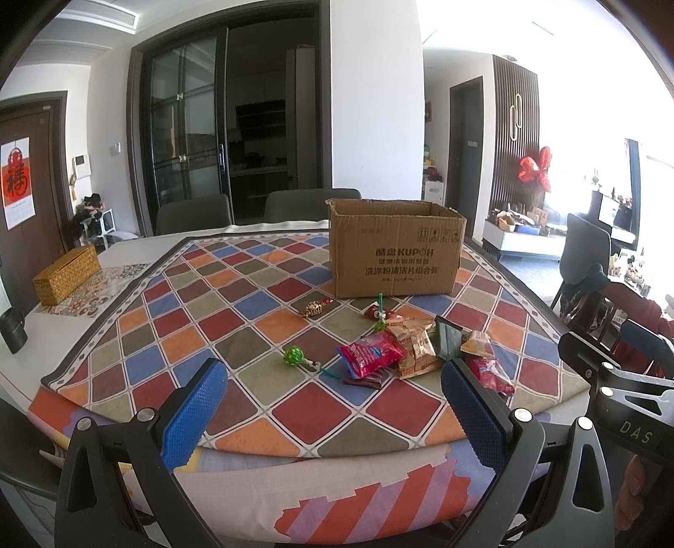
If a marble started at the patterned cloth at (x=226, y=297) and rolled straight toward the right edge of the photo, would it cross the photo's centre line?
yes
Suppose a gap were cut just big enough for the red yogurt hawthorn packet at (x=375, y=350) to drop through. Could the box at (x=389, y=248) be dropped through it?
no
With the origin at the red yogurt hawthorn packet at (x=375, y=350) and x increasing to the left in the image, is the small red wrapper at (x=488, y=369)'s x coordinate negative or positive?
negative
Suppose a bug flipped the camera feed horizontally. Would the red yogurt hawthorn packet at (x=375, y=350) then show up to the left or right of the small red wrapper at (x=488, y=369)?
right
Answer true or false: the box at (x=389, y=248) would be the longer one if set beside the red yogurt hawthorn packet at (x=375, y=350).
true
